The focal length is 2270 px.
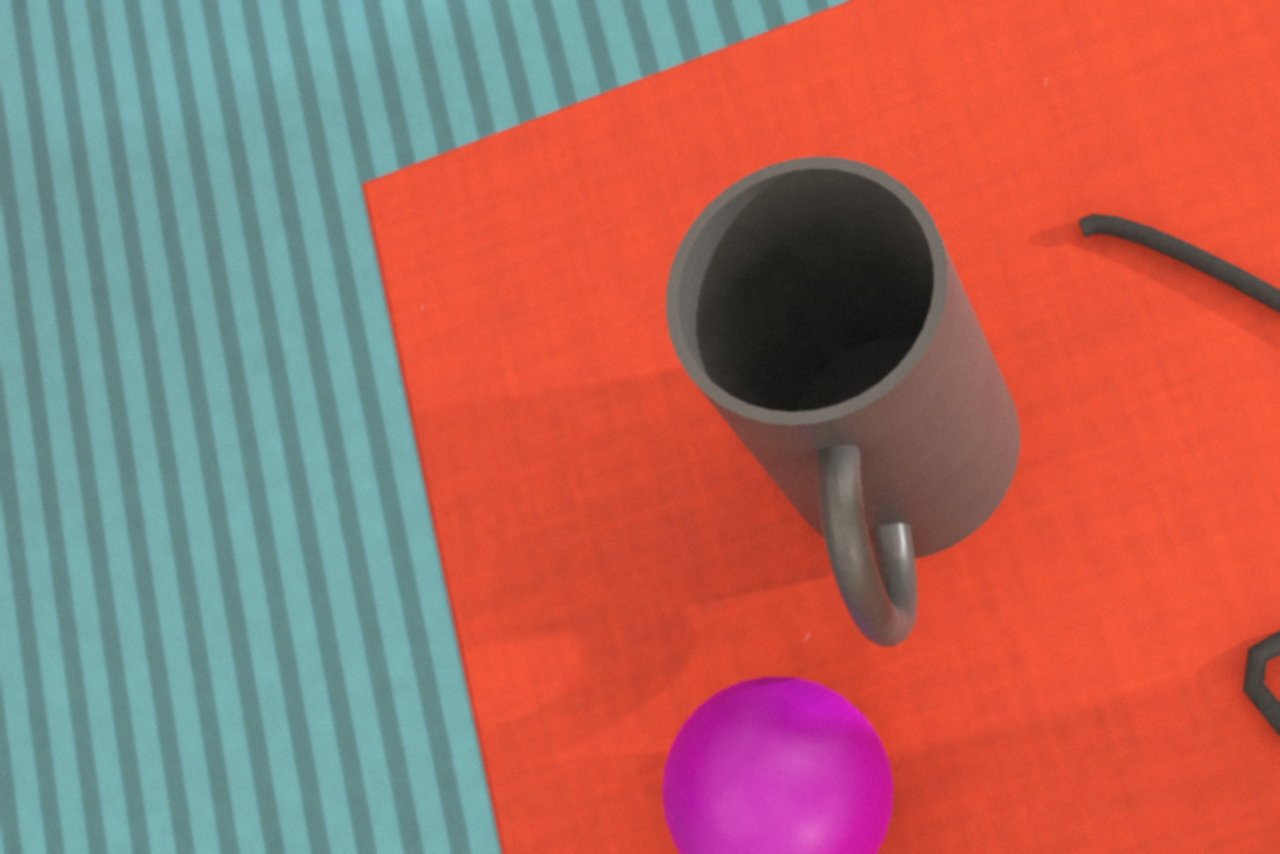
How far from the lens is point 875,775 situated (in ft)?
1.780

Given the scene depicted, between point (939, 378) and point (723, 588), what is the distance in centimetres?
12.2

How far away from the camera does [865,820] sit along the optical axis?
0.539 metres

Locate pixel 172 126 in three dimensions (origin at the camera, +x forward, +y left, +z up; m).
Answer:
(1.505, 0.310, 0.199)

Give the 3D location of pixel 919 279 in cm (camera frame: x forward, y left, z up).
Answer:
(56.6, -7.0, 3.7)

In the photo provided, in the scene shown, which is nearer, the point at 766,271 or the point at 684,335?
the point at 684,335

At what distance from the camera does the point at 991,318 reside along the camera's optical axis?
613 mm

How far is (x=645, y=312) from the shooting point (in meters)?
0.645

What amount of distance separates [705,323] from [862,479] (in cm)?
5.2

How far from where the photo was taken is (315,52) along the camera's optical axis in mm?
1490

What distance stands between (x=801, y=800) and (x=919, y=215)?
5.47 inches

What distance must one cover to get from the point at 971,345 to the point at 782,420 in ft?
0.186

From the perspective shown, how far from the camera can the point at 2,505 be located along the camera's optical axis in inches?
56.98

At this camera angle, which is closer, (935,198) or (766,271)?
(766,271)

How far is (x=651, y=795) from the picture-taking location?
59.8 centimetres

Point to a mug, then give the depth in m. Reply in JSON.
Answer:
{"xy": [823, 331], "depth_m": 0.601}

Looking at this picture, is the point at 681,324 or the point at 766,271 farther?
the point at 766,271

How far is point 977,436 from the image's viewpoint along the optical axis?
0.554 meters
